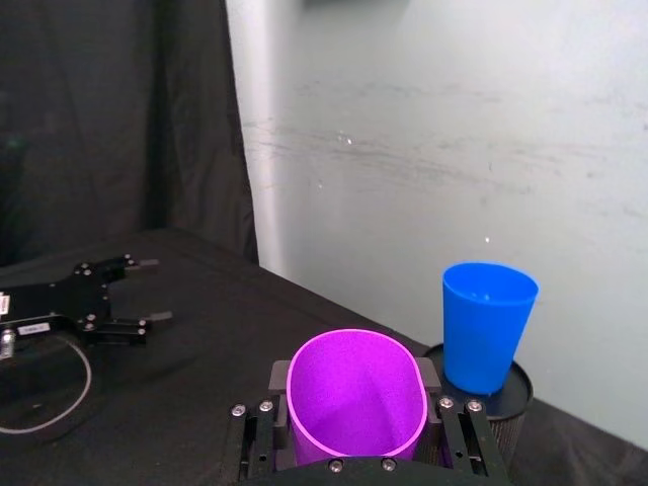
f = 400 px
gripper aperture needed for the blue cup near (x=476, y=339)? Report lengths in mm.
52 mm
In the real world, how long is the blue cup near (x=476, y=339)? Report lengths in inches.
3.7 in
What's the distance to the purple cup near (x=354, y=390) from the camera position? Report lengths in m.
0.170 m
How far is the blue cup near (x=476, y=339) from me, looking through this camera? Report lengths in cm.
26.7 cm
